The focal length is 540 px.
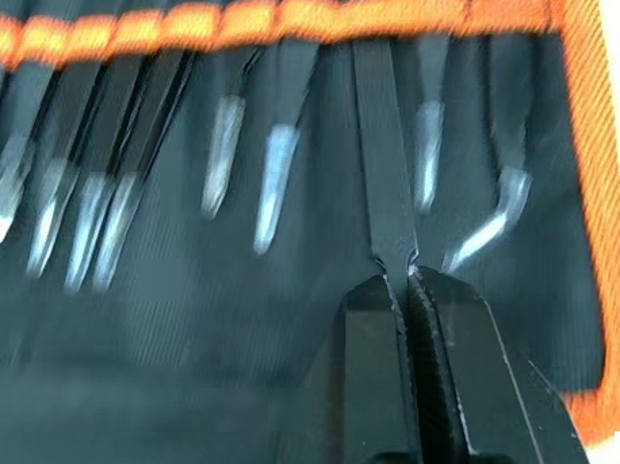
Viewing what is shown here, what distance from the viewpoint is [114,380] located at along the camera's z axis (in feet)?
0.38

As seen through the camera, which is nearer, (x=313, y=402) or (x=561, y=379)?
(x=313, y=402)

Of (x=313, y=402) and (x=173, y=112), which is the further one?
(x=173, y=112)

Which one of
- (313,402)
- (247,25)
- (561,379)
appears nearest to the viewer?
(313,402)

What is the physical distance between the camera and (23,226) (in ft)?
0.43

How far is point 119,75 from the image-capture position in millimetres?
132

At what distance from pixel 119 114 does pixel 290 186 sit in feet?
0.15

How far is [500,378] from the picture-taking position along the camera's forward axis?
6.3cm

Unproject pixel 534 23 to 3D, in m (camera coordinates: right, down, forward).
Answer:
(0.049, -0.046, 0.113)

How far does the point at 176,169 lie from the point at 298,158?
0.03m

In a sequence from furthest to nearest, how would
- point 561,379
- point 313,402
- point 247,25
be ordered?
point 247,25
point 561,379
point 313,402

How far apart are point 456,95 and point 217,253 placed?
6.2 cm

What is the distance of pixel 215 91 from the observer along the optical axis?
0.13 meters

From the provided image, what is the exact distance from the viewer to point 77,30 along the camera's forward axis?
0.452 ft

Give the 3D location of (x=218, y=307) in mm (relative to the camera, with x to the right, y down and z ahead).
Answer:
(-19, 16, 115)

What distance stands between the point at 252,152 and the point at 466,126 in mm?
47

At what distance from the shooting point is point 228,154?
0.12m

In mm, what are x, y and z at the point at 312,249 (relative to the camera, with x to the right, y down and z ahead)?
(1, 4, 113)

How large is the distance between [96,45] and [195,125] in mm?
34

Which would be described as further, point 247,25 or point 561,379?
point 247,25

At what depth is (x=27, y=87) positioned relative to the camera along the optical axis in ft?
0.45

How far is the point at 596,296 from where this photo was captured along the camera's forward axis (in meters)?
0.10

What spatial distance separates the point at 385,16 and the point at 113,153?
0.07 metres
